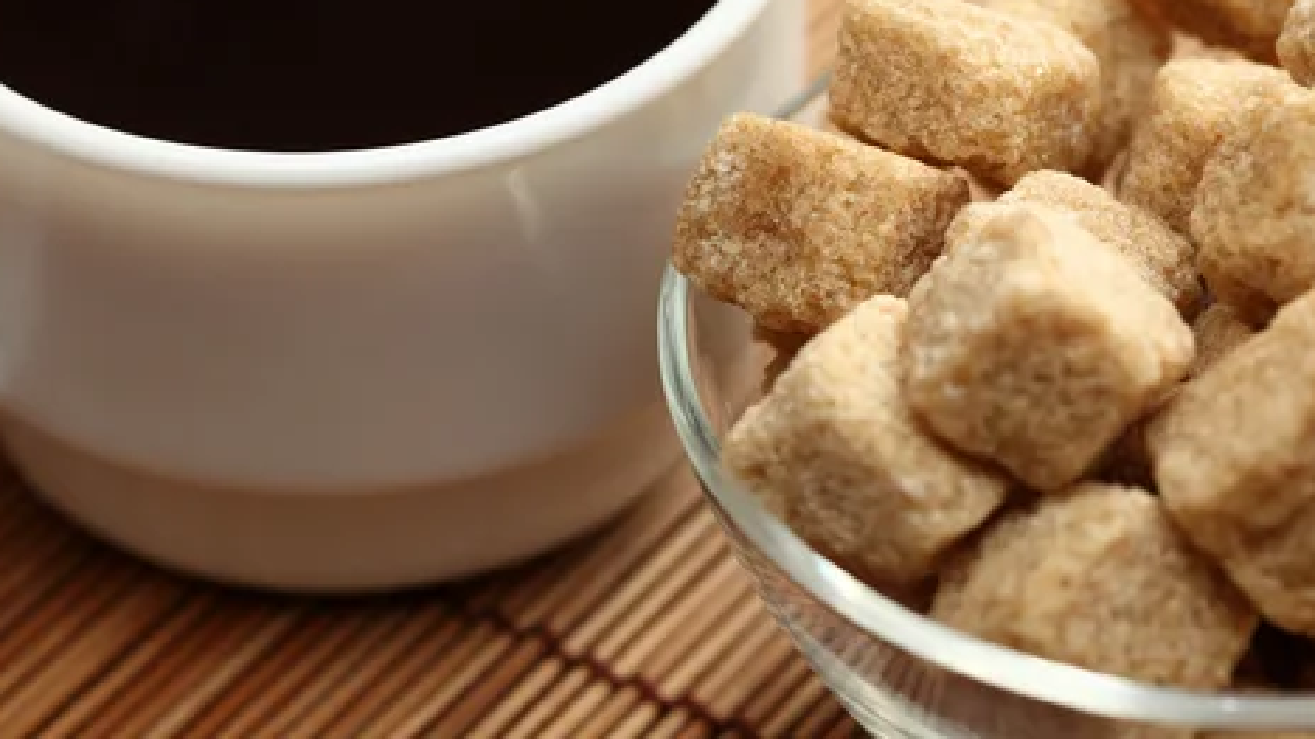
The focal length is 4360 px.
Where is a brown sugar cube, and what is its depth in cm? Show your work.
Location: (1100, 591)
Edges: (965, 560), (1254, 628)
Size in pixels = sqrt((1254 - 965)^2 + (628 - 560)^2) = 297 px
True size: about 2.1 cm
Depth = focal length * true size / size in pixels = 4360 * 2.1 / 297 = 30.8 cm
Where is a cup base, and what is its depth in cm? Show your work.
Location: (347, 521)
Edges: (43, 498), (667, 470)
Size in pixels = sqrt((667 - 43)^2 + (498 - 470)^2) = 625 px
True size: about 5.3 cm
Depth = focal length * true size / size in pixels = 4360 * 5.3 / 625 = 37.0 cm
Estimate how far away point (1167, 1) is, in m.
0.365
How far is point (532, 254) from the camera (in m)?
0.349
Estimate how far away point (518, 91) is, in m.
0.361
